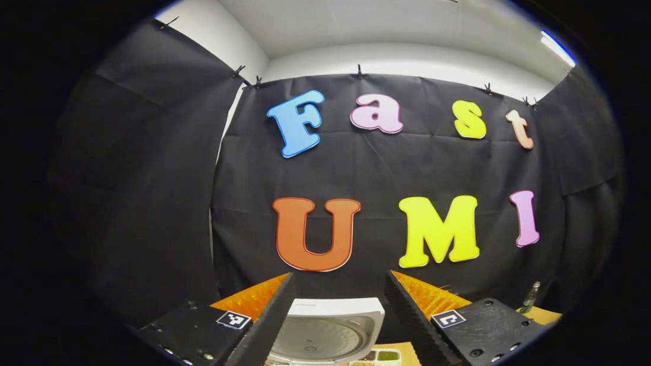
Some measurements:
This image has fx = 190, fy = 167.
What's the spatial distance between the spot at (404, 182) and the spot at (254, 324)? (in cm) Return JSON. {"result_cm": 64.9}
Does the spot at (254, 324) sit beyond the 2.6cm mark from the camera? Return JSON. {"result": true}
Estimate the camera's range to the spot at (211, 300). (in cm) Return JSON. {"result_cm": 48.1}
